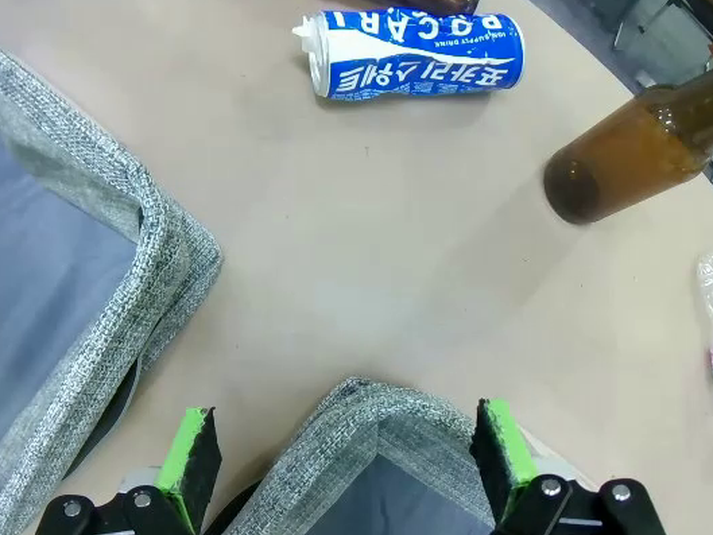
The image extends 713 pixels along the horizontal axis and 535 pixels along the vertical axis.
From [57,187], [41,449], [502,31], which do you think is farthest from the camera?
[502,31]

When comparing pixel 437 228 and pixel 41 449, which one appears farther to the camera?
pixel 437 228

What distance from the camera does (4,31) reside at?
0.835 ft

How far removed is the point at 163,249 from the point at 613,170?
0.762ft

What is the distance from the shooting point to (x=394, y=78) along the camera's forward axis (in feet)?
0.880

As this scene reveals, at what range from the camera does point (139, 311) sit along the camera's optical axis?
0.161 meters

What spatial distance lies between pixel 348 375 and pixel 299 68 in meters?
0.190

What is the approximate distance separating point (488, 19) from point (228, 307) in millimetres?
231

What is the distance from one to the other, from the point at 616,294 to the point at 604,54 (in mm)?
1597

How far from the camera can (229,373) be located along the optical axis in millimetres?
251

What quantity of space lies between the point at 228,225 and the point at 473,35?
0.183 m

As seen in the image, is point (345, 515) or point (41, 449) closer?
point (41, 449)

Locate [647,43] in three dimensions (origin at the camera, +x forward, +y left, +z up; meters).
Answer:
(1.561, -1.173, 0.897)

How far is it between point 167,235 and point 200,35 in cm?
19.2

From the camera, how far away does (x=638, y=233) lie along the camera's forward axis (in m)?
0.319

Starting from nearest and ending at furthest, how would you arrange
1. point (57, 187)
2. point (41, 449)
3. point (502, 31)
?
point (41, 449)
point (57, 187)
point (502, 31)

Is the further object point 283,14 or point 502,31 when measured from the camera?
point 283,14

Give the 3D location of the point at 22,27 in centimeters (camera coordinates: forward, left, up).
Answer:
(25.8, 23.6, 17.4)

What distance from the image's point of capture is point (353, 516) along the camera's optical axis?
243 mm

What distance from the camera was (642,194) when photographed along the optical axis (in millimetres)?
244

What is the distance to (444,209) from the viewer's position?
291mm

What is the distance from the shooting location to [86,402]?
6.26 inches

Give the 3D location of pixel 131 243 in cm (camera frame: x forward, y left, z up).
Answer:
(25.0, 12.5, 1.4)
